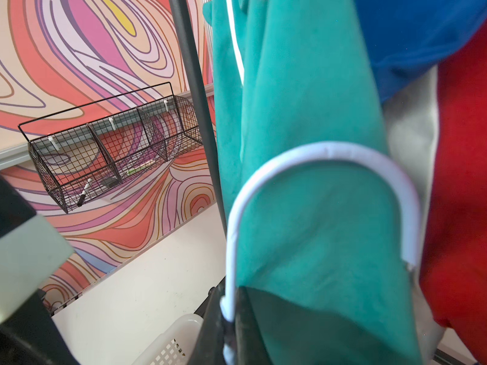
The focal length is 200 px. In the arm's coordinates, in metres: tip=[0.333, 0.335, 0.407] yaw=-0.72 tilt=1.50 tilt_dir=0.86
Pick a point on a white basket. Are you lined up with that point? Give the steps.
White basket: pixel (182, 342)
Where the gripper would land if lowered vertically: (233, 298)
Error right in the image ≈ -0.137 m
Error up in the image ≈ 0.133 m (as if seen from straight overhead; perspective puts the point's pixel below the landing spot)
Image right, in the arm's axes = (cos(yaw), sin(yaw)) = (cos(-0.72), sin(-0.72)) = (0.752, -0.659)
Image up, in the arm's axes = (-sin(yaw), cos(yaw)) = (0.659, 0.752)
Move = error right × image right + error up × image up = -0.137 × (0.752, -0.659) + 0.133 × (0.659, 0.752) = (-0.015, 0.190) m
New position = tip + move = (0.333, 0.335) + (-0.015, 0.190) = (0.318, 0.525) m
Length of the move = √((-0.015)² + 0.190²) = 0.191 m
Lined up (within 0.02 m)? 0.191 ≥ 0.02, so no
